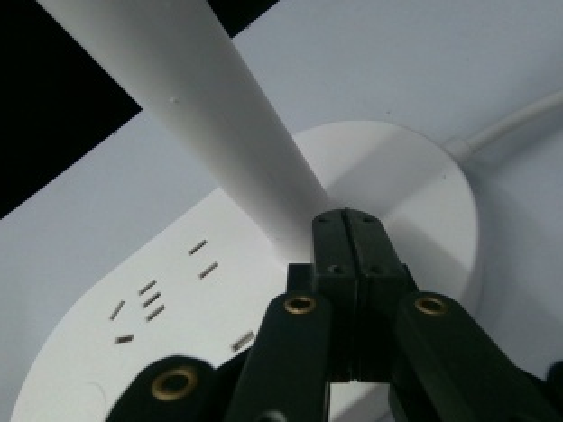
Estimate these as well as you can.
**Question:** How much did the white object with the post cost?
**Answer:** The photo can't tell us that.

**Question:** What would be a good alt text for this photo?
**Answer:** A black robot gripper reaches toward a white object with a rounded base and an upright post.

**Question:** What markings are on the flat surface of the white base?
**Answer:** Short, narrow slots or dashes

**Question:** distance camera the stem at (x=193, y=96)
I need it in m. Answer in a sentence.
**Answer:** The camera sees the stem at (x=193, y=96) at a depth of 0.08 m.

